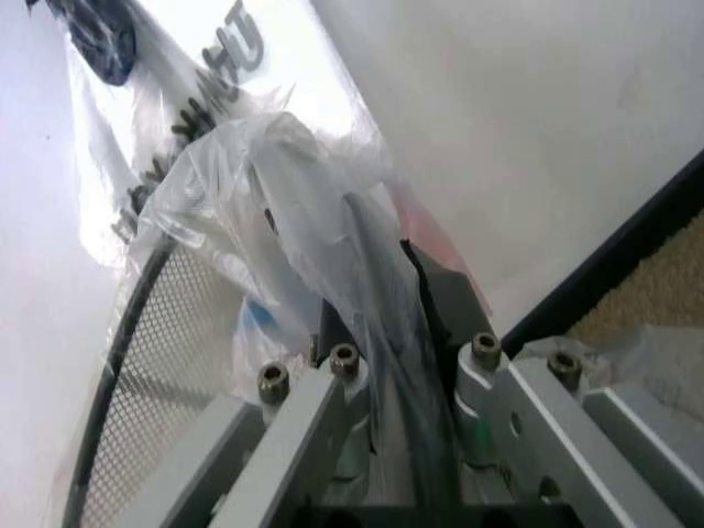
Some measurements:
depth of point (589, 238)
0.426 metres
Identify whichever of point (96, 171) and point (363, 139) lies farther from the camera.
point (96, 171)
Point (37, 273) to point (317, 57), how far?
0.401 metres
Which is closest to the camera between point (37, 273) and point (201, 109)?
point (201, 109)
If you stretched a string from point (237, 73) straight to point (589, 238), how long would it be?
0.413 metres
